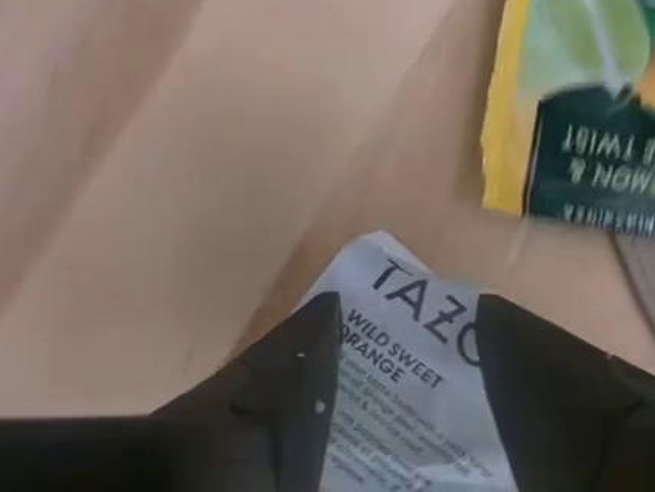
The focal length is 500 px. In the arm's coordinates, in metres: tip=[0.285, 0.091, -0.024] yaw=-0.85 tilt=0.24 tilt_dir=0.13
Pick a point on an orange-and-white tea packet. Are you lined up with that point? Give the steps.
Orange-and-white tea packet: at (399, 381)
Going straight down, the gripper lands at: (412, 314)
Error right in the image ≈ -0.005 m
Error up in the image ≈ -0.010 m
Image right, in the arm's axes = (cos(yaw), sin(yaw)) = (cos(-0.85), sin(-0.85)) = (0.660, -0.751)
Image up, in the arm's axes = (-sin(yaw), cos(yaw)) = (0.751, 0.660)
Move = error right × image right + error up × image up = -0.005 × (0.660, -0.751) + (-0.010) × (0.751, 0.660) = (-0.011, -0.003) m
Goal = tip + move = (0.285, 0.091) + (-0.011, -0.003) = (0.274, 0.088) m
Length of the move = √((-0.011)² + (-0.003)²) = 0.011 m
Lined up (within 0.02 m)? 0.011 < 0.02, so yes
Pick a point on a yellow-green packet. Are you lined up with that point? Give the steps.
Yellow-green packet: at (640, 88)
Going straight down, the gripper lands at: (412, 314)
Error right in the image ≈ 0.039 m
Error up in the image ≈ 0.047 m
Image right, in the arm's axes = (cos(yaw), sin(yaw)) = (cos(-0.85), sin(-0.85)) = (0.660, -0.751)
Image up, in the arm's axes = (-sin(yaw), cos(yaw)) = (0.751, 0.660)
Move = error right × image right + error up × image up = 0.039 × (0.660, -0.751) + 0.047 × (0.751, 0.660) = (0.061, 0.002) m
Goal = tip + move = (0.285, 0.091) + (0.061, 0.002) = (0.346, 0.093) m
Length of the move = √(0.061² + 0.002²) = 0.061 m
Lined up (within 0.02 m)? 0.061 ≥ 0.02, so no
